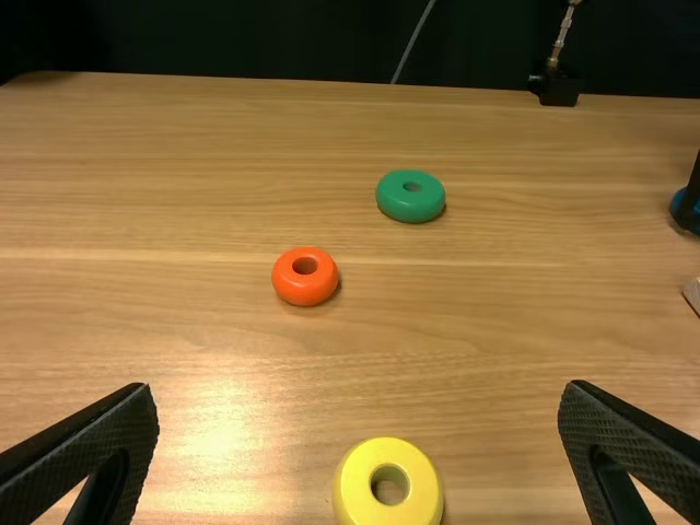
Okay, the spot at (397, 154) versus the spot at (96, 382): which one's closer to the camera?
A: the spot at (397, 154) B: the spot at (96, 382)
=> B
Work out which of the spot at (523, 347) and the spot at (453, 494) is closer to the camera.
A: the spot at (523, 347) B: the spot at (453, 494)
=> B
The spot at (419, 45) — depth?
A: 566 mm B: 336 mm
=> A
